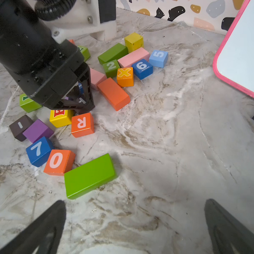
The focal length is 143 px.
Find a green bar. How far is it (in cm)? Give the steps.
Location: (89, 175)
Endpoints: (66, 188), (113, 164)
Span in the image = √((113 - 66)² + (188 - 164)²) = 53 px
True span ≈ 6.1 cm
Depth = focal length · true span / span in the image = 143 · 6.1 / 53 = 16.5 cm
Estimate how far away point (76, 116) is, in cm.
22.3
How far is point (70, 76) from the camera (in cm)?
14.5
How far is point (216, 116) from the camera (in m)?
0.211
